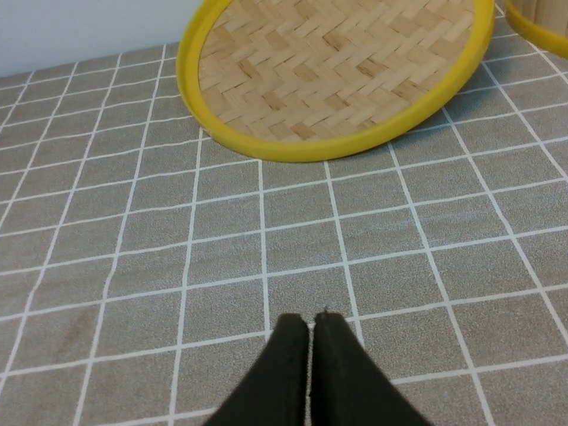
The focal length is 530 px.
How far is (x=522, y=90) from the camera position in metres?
0.401

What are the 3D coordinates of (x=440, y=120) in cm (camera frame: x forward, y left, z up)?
(39.0, -11.5, 6.8)

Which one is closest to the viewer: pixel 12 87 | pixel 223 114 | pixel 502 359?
pixel 502 359

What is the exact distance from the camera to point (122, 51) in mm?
571

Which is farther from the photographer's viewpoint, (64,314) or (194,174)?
(194,174)

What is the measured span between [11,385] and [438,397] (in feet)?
0.705

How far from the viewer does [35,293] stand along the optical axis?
0.328 metres

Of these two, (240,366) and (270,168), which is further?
(270,168)

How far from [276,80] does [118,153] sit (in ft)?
0.451

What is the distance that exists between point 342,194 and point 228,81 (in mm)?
157

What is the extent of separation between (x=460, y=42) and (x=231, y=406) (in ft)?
1.215

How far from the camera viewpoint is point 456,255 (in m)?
0.294

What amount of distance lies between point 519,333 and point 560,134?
168 millimetres

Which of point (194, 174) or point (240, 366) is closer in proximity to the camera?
point (240, 366)

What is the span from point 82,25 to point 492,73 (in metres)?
0.399

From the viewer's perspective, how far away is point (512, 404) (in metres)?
0.228

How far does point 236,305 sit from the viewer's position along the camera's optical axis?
0.295 meters

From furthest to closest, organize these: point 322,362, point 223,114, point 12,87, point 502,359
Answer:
point 12,87 > point 223,114 > point 502,359 > point 322,362

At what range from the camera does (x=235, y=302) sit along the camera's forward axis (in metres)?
0.297

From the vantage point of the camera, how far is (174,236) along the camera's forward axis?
34.5cm

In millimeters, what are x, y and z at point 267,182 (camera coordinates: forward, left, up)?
(370, 11, 21)

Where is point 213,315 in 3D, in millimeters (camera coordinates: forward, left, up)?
(292, 38, -56)

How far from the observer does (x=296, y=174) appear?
37.2 centimetres
